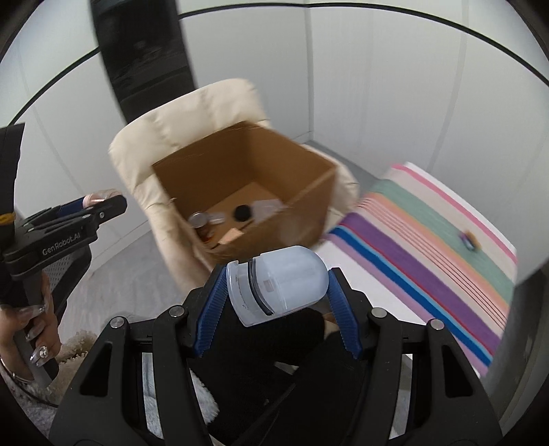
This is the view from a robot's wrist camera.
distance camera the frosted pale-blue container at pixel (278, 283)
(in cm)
11.7 cm

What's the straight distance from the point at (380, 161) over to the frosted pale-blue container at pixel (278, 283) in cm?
122.0 cm

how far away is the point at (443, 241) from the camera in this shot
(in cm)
41.4 cm

